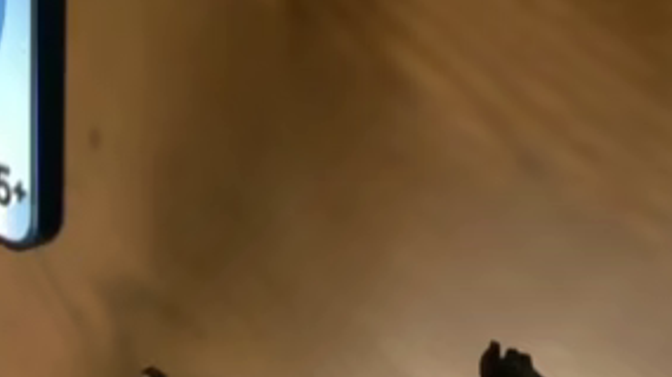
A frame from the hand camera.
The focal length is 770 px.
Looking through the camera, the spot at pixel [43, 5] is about 14 cm away.
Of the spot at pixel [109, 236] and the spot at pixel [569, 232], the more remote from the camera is the spot at pixel [109, 236].
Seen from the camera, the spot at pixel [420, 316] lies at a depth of 37 cm.
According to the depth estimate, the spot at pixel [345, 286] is 39 cm from the camera.
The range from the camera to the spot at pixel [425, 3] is 37 cm.
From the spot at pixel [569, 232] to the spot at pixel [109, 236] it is 30 cm.
